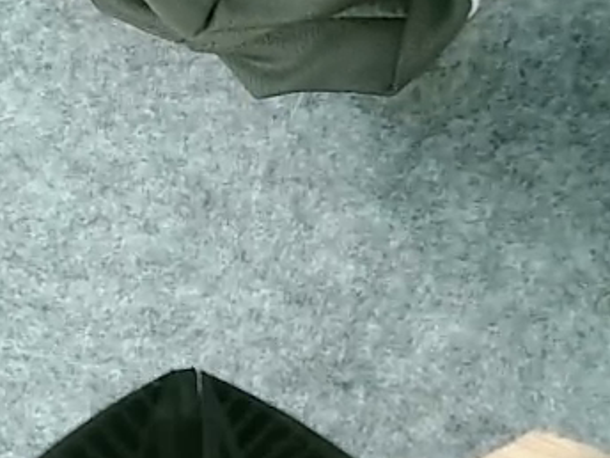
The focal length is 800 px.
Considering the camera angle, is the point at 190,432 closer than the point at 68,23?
Yes

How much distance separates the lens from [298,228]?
20.1cm

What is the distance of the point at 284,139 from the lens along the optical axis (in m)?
0.196

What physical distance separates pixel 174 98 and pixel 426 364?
0.305 ft

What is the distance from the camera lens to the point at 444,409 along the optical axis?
0.689 feet

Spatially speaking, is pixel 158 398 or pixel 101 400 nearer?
pixel 158 398

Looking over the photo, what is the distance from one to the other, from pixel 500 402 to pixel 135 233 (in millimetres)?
103

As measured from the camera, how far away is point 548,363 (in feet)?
0.672

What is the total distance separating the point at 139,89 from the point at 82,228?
0.039 m

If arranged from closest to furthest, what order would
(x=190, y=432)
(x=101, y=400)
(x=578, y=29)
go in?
(x=190, y=432)
(x=578, y=29)
(x=101, y=400)

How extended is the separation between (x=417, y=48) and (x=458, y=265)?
5.6cm

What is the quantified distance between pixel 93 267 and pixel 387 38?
9.4cm

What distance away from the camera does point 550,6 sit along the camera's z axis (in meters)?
0.186

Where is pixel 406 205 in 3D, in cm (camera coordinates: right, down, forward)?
(2.5, -0.6, 19.9)

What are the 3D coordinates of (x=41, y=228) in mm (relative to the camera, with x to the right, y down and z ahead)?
(-69, 0, 205)

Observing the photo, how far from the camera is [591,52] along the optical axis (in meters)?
0.188

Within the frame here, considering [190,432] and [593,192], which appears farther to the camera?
[593,192]

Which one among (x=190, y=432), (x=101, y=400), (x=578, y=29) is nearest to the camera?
(x=190, y=432)

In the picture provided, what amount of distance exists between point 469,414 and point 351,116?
0.083m

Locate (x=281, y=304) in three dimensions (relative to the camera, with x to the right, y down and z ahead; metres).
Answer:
(-0.006, 0.020, 0.207)

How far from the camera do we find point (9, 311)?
0.693 ft

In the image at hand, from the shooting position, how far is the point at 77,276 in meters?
0.208

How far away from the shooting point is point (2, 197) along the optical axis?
0.203 m
